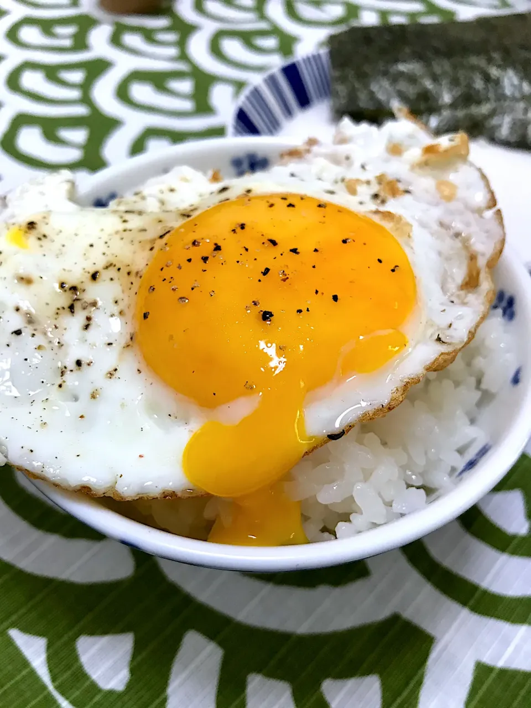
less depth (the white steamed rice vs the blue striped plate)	the white steamed rice
